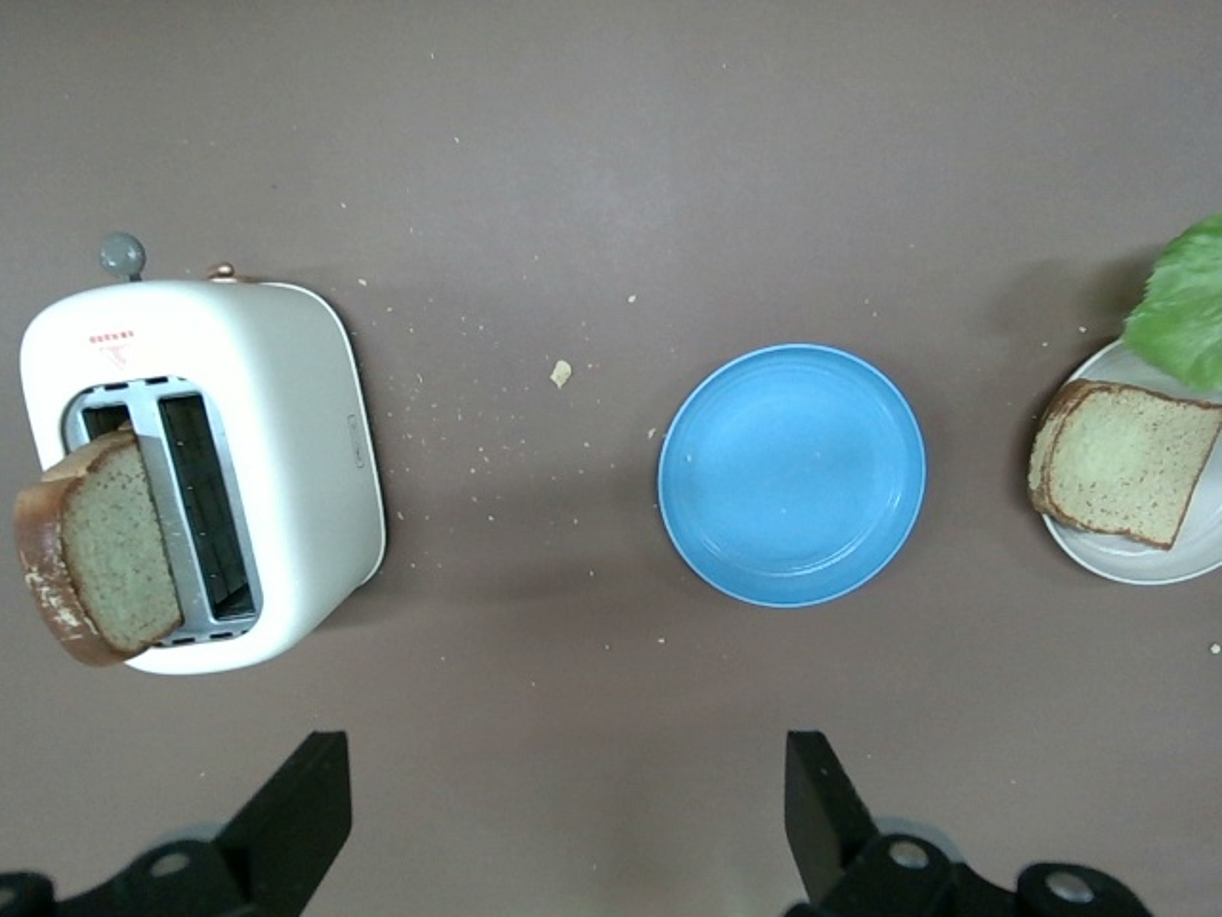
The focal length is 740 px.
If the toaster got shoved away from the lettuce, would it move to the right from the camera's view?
no
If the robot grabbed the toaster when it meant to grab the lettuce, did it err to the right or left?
left
